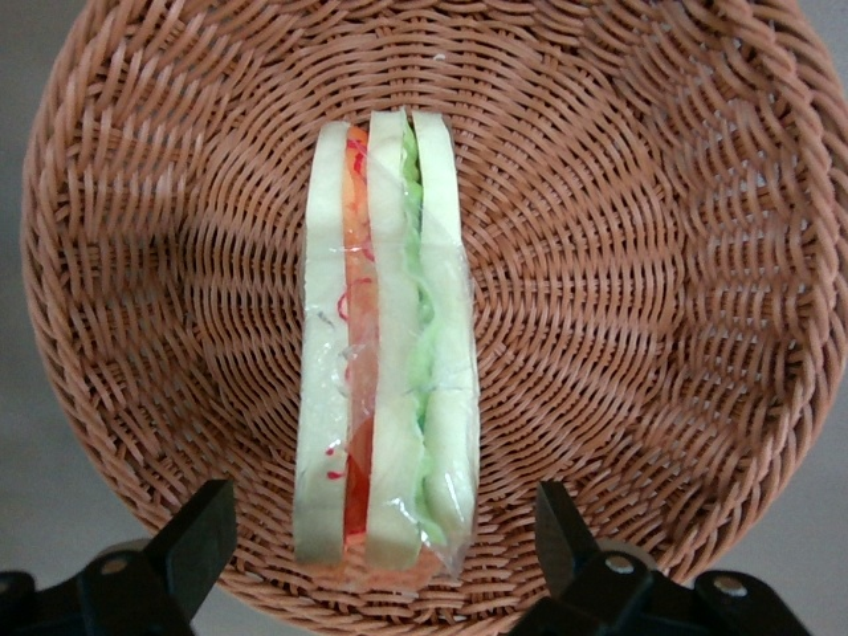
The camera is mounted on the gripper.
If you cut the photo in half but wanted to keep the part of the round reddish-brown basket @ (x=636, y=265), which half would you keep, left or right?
Right
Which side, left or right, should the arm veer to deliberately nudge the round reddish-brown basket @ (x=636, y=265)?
Right
